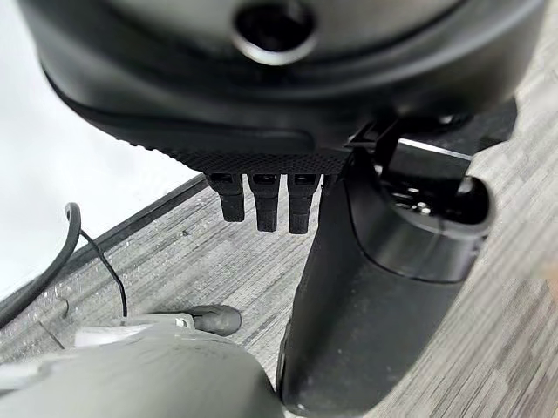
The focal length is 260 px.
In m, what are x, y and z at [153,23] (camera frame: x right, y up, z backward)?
(-0.019, 0.028, -0.038)

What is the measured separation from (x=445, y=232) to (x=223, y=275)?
572 mm

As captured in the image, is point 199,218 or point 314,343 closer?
point 314,343

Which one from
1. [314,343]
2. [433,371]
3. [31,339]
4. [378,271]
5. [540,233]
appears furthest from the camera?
[540,233]

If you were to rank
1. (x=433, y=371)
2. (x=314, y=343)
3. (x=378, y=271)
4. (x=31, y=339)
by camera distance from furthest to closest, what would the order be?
(x=433, y=371)
(x=31, y=339)
(x=314, y=343)
(x=378, y=271)

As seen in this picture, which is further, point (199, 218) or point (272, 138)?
point (199, 218)

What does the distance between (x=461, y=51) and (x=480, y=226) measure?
0.101 feet

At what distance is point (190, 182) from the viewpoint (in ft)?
1.895

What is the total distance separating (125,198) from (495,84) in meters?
0.576

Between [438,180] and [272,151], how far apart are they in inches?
1.40

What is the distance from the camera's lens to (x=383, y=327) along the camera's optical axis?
2.45 inches

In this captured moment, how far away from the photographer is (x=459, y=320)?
2.376 feet

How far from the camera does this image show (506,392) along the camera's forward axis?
0.736 meters

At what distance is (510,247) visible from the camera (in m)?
0.842

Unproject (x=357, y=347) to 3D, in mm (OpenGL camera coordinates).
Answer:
(17, -33, -68)

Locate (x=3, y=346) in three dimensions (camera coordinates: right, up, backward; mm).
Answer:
(-512, -228, -460)

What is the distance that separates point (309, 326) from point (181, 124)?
0.200 ft

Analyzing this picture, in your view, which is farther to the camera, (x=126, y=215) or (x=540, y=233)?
(x=540, y=233)

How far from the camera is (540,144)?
99.6cm

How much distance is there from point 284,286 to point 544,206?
1002mm

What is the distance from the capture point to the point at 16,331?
0.467m

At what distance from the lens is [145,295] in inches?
20.96

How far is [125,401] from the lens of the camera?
0.113 m
